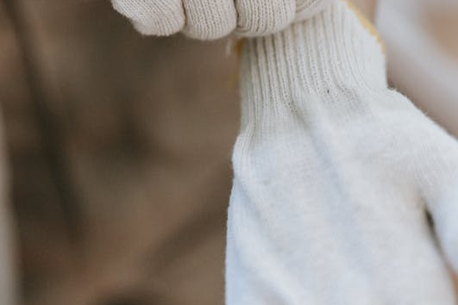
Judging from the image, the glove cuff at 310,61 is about 7 centimetres long.
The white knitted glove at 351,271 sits 57 centimetres from the camera.
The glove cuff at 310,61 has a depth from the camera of 61 centimetres.
